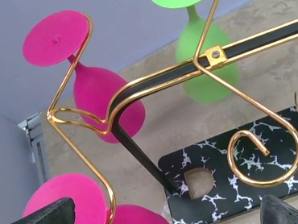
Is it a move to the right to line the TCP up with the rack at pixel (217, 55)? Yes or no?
yes

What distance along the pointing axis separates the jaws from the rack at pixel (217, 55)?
16.6 centimetres

